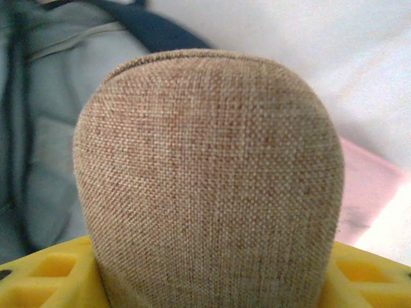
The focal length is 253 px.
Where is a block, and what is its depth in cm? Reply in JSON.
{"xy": [212, 186], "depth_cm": 5.6}
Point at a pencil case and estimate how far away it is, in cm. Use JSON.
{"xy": [209, 173], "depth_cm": 5.6}
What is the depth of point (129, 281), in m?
0.065
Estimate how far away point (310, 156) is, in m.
0.055
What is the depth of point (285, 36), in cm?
22.5
